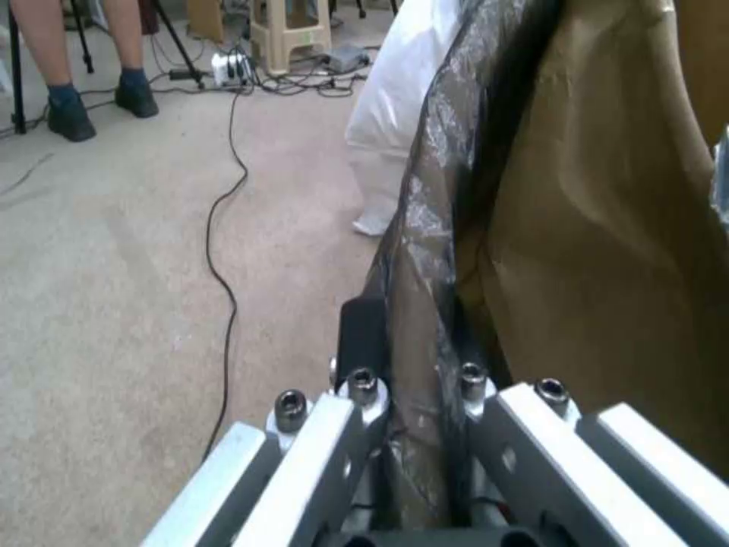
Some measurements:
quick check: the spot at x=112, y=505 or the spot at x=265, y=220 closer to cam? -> spot at x=112, y=505
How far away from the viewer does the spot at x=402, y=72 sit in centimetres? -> 75.1
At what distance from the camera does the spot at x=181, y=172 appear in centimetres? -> 118.2
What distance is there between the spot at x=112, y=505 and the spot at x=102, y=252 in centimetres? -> 55.1
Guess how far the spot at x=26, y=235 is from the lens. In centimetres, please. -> 94.5
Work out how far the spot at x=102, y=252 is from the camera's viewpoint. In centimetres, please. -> 91.0
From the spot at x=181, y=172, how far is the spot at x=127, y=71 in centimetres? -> 57.1
